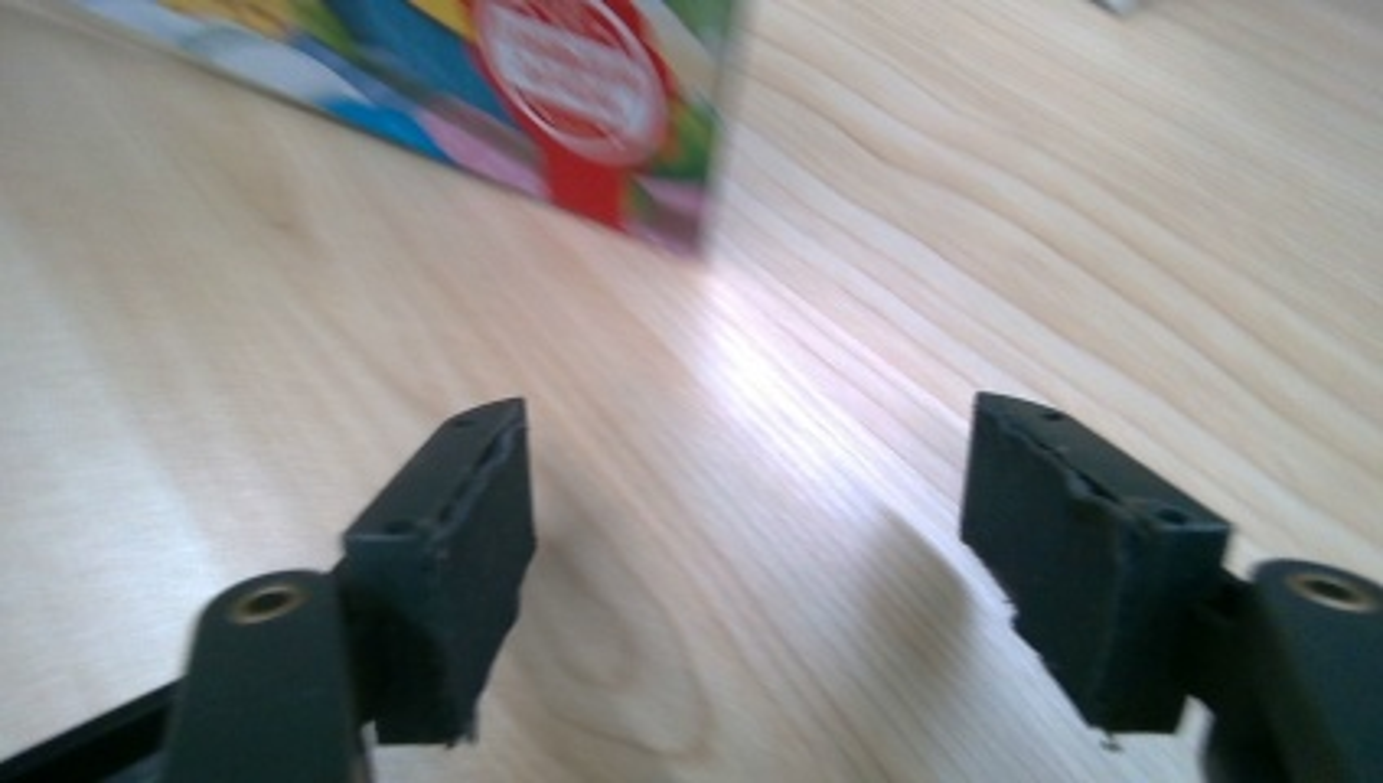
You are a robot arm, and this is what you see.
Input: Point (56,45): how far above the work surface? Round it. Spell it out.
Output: Zero centimetres.
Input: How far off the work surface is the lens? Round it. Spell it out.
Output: Eleven centimetres.
